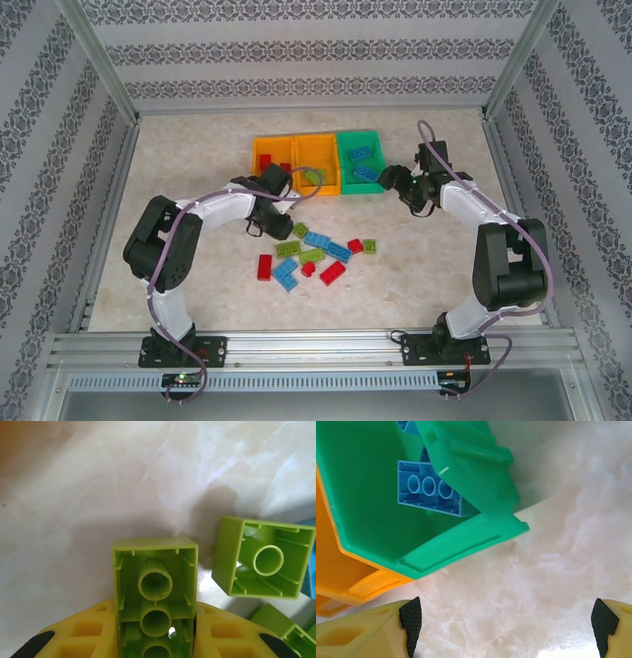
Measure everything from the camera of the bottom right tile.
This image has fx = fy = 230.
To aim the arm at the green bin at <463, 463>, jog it 2 centimetres to the left and 5 centimetres up.
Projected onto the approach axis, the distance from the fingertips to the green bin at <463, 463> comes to 5 centimetres.
